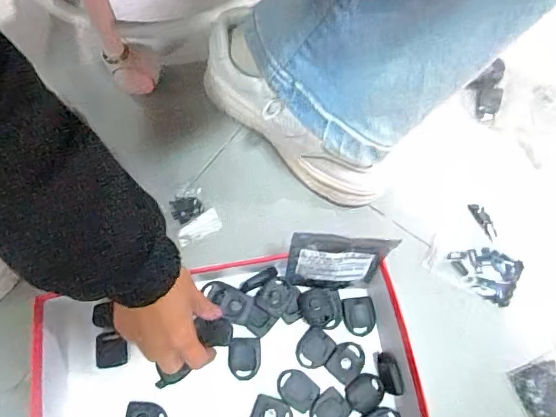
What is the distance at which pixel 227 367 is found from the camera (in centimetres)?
43.0

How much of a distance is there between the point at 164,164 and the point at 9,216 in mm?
239

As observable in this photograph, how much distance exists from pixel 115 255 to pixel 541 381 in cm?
42.3

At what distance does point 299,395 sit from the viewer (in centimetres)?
41.8

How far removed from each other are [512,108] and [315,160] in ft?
0.858

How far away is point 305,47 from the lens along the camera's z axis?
1.176ft

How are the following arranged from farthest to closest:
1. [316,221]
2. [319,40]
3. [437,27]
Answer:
[316,221] > [319,40] > [437,27]

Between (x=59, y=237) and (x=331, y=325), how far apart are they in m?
0.271

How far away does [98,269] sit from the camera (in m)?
0.305

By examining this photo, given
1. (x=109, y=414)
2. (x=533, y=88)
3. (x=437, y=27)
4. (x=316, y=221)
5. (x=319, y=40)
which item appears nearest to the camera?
(x=437, y=27)

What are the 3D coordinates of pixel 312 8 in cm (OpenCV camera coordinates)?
(2.7, -15.4, 33.8)

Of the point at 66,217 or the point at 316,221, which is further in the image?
the point at 316,221

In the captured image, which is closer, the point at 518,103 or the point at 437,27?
the point at 437,27

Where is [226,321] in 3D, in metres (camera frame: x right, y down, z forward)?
(-0.050, 0.111, 0.429)

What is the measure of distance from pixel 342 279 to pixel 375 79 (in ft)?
0.635

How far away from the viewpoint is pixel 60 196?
11.10 inches

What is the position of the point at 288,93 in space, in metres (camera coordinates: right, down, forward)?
(0.009, -0.103, 0.395)

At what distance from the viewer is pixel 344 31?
333 mm

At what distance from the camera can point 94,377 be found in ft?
1.368

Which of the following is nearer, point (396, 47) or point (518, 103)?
point (396, 47)

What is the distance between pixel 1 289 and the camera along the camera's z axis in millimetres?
421

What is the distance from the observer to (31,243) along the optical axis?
274 millimetres

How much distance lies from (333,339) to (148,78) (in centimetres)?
35.2
